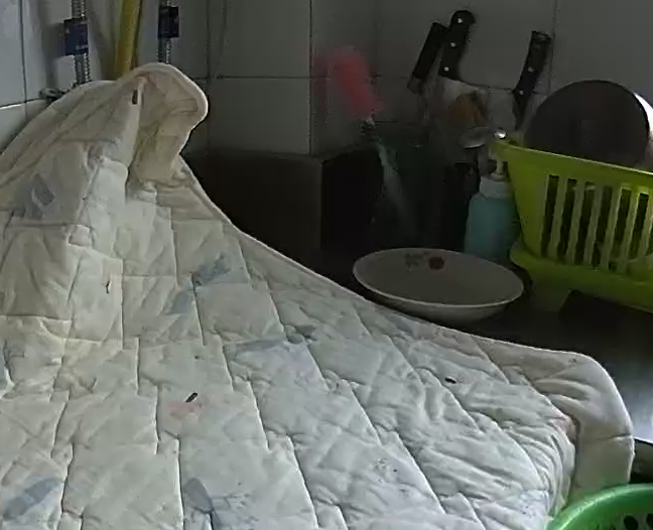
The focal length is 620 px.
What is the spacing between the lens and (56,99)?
61.6cm

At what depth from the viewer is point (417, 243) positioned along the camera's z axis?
870 millimetres

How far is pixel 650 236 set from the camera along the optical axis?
58.8 centimetres

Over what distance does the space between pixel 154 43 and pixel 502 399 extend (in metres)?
0.563

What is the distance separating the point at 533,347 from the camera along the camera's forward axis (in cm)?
53.0

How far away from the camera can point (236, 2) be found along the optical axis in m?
0.798

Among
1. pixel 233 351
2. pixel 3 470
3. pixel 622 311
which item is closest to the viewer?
pixel 3 470

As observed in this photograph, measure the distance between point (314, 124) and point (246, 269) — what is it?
0.956 ft

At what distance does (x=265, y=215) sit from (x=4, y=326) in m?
0.445

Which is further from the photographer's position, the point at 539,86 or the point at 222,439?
the point at 539,86

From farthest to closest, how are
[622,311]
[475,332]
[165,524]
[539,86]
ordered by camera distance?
[539,86] > [622,311] > [475,332] > [165,524]

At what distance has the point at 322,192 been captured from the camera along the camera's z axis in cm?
82.1

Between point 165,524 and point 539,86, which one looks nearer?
point 165,524

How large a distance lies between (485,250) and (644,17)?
45.1 cm

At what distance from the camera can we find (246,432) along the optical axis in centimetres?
41.3

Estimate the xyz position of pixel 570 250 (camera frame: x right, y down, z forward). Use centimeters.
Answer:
(26.0, -2.3, 63.1)

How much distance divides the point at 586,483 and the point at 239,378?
28.7 centimetres

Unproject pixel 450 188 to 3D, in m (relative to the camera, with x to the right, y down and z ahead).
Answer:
(0.174, -0.110, 0.864)

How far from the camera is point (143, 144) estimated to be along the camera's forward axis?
0.559 meters

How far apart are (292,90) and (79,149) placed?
0.365 meters

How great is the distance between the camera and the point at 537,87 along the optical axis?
0.885 meters

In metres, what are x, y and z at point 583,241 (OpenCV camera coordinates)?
(0.272, -0.033, 0.622)

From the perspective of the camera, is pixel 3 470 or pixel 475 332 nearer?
pixel 3 470
